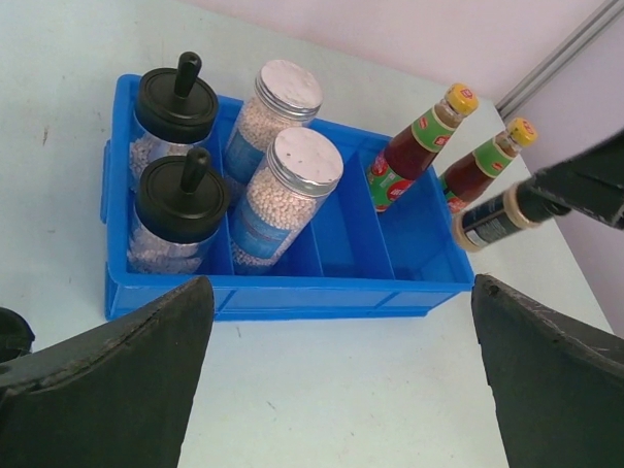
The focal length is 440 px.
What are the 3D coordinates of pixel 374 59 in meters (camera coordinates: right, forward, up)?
(0.111, 0.763, 0.304)

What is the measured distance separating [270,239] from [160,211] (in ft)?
0.329

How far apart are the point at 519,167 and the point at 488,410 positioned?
1.681 feet

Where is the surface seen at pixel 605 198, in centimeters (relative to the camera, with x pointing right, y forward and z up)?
(18.8, 26.7, 2.3)

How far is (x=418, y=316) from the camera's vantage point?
50.9 cm

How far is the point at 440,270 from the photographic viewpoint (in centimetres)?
48.8

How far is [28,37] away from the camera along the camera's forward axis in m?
0.468

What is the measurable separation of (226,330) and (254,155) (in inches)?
6.20

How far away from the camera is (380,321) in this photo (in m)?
0.481

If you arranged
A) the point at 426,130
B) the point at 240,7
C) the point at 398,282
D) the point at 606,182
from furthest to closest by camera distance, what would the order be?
the point at 240,7, the point at 426,130, the point at 398,282, the point at 606,182

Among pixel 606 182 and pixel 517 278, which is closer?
pixel 606 182

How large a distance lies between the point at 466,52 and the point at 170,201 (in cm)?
68.7

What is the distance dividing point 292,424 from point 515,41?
2.519ft

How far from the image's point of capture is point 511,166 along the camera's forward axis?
80.9cm

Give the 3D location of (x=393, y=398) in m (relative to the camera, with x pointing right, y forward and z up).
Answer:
(0.083, 0.439, -0.165)

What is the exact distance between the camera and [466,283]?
17.55 inches

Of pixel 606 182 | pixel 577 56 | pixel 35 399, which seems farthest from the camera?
pixel 577 56

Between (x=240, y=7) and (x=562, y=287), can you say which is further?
(x=562, y=287)

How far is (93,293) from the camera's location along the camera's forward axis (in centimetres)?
36.6

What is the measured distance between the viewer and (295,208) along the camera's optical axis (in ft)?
1.133

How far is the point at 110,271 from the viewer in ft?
0.973

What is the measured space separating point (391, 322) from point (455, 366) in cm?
9.3

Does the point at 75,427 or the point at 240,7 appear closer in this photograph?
the point at 75,427
